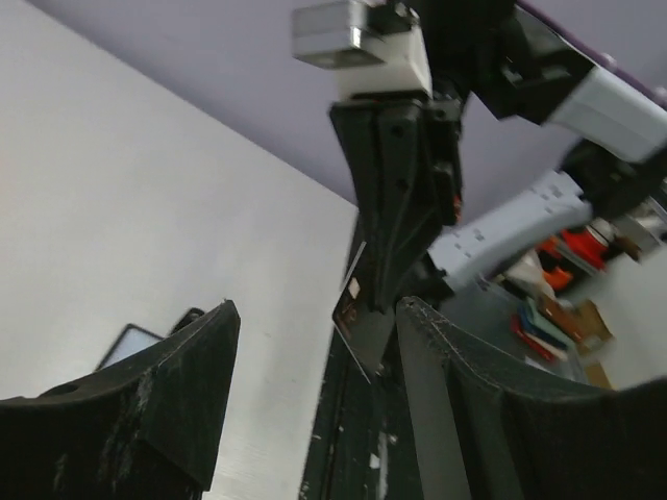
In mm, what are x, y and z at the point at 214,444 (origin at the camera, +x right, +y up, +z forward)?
(-36, -56, 120)

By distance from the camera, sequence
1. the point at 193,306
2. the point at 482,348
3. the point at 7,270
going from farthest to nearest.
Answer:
the point at 193,306, the point at 7,270, the point at 482,348

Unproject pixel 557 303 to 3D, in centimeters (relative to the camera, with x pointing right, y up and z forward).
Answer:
(47.4, -10.4, 86.9)

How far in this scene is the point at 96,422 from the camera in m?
0.062

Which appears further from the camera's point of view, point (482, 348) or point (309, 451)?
point (309, 451)

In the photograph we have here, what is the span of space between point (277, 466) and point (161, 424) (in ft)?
1.249

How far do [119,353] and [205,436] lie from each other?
34.2 cm

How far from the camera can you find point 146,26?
0.705 meters

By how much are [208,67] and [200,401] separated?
75.6 centimetres

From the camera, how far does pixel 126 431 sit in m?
0.071

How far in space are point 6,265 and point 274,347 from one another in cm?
29.2

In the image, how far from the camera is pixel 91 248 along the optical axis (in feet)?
1.507

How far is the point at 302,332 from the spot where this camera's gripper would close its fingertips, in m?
0.411

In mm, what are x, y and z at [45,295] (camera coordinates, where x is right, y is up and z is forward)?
(-289, -40, 401)

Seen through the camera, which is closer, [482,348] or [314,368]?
[482,348]

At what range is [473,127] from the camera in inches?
28.86

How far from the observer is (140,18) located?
69.8cm

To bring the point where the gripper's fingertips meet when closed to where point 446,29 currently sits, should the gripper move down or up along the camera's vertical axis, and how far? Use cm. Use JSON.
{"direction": "up", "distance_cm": 16.4}

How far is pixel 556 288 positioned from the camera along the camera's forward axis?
1.031 m

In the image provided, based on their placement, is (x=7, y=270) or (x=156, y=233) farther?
(x=156, y=233)

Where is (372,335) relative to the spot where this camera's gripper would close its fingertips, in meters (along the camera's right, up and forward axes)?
(0.029, -0.033, 0.111)

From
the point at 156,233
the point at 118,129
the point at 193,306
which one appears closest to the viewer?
the point at 193,306

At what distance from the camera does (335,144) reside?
31.24 inches

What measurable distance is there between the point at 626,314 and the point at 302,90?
8.443ft

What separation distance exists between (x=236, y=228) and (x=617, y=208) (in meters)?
0.497

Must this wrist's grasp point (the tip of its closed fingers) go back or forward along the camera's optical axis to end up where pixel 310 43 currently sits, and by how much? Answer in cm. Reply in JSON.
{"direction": "forward", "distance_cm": 5.7}

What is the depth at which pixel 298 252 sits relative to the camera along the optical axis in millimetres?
649
